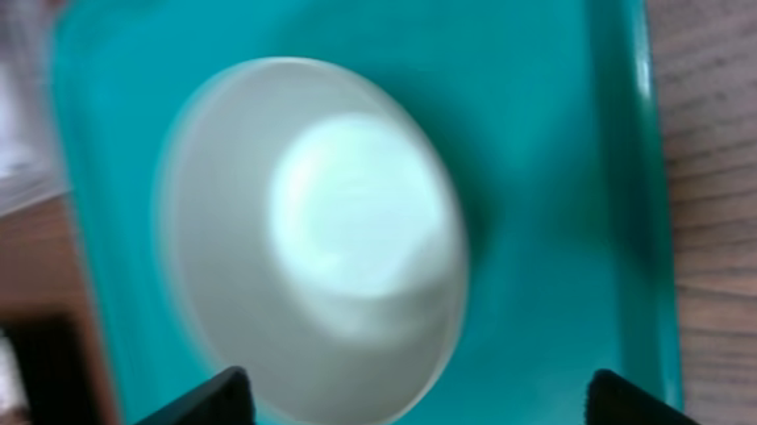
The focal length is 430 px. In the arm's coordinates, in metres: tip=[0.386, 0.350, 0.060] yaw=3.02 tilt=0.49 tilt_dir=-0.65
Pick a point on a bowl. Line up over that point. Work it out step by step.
Bowl: pixel (316, 237)
Spot straight below the gripper: (493, 303)
Gap right in the image ≈ -0.069 m
Gap up in the image ≈ 0.020 m
Image right, in the arm's axes = (cos(yaw), sin(yaw)) = (cos(3.02), sin(3.02)) = (-0.993, 0.121)
Image up, in the arm's axes = (-sin(yaw), cos(yaw)) = (-0.121, -0.993)
Move = gap right * image right + gap up * image up = -0.069 * (-0.993, 0.121) + 0.020 * (-0.121, -0.993) = (0.066, -0.028) m
Target = tip + move = (0.386, 0.350) + (0.066, -0.028) = (0.452, 0.322) m
Distance to move = sqrt(0.066^2 + (-0.028)^2) = 0.072 m
Lined up before moving (within 0.02 m)? 0.072 >= 0.02, so no
